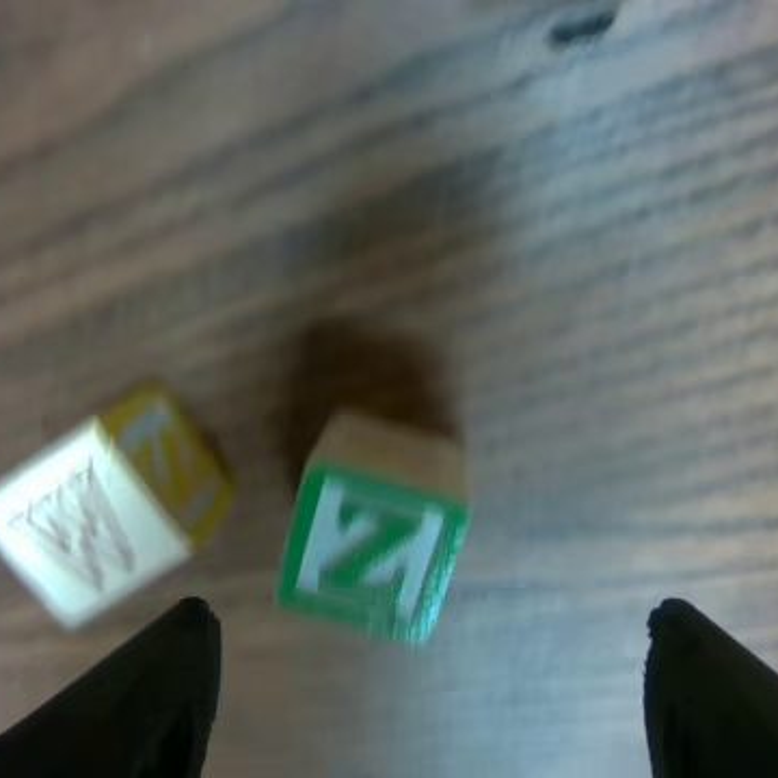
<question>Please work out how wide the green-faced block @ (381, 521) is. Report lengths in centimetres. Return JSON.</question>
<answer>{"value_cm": 2.9}</answer>
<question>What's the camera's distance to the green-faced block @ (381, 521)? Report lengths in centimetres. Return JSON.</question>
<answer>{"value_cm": 12.4}</answer>
